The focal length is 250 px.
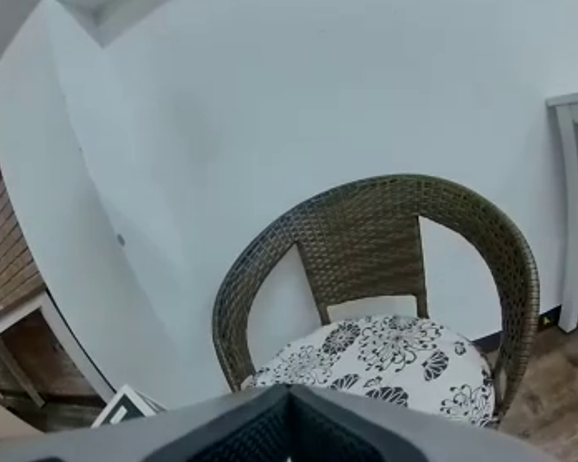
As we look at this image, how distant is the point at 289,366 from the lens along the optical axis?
45.4cm

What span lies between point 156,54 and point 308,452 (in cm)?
85.2

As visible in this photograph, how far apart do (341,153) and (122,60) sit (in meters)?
0.685

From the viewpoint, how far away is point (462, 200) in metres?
0.384

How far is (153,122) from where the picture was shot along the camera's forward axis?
62.9cm

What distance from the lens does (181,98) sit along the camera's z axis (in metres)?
0.606

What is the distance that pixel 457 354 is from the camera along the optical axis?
0.313m

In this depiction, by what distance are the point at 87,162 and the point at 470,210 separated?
2.540 feet

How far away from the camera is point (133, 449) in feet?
0.150

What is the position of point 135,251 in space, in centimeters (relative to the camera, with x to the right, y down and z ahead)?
(-36.9, 4.3, 54.7)

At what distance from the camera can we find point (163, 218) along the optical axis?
69.2 centimetres

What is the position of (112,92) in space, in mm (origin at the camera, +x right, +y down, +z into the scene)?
(-500, -413, 598)

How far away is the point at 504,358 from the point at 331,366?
287mm

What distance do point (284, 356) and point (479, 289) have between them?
1.953 feet

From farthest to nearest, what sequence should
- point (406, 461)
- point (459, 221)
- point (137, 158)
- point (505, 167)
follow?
point (137, 158)
point (505, 167)
point (459, 221)
point (406, 461)

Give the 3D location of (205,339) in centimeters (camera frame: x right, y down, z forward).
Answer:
(-24.7, 31.4, 66.7)

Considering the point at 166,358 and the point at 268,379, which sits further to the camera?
the point at 166,358

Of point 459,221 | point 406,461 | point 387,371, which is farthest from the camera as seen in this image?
point 459,221

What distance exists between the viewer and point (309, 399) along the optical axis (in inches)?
3.31

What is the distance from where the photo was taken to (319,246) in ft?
1.903

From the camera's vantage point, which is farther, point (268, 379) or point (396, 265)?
point (396, 265)

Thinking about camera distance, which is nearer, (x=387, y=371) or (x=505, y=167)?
(x=387, y=371)

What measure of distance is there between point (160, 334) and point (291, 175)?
0.524 m
